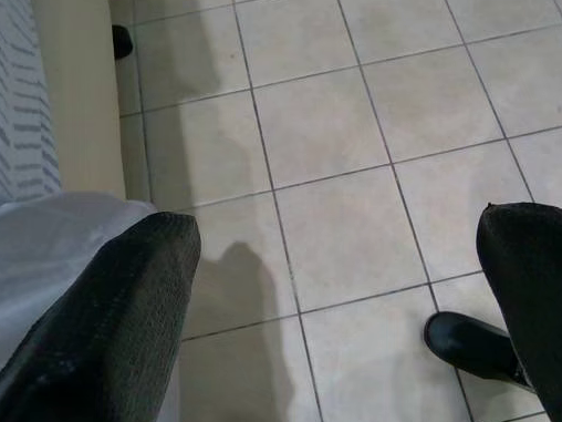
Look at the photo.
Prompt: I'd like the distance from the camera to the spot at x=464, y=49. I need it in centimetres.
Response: approximately 74.8 centimetres

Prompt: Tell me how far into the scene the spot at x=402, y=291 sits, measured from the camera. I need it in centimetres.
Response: approximately 62.2 centimetres

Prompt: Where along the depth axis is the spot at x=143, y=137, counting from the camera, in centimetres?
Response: approximately 75.3 centimetres

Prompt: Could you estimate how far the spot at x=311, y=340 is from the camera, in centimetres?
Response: approximately 61.4 centimetres

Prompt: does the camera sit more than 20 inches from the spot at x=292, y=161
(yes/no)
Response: yes

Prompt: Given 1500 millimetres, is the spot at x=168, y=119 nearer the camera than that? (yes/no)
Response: yes

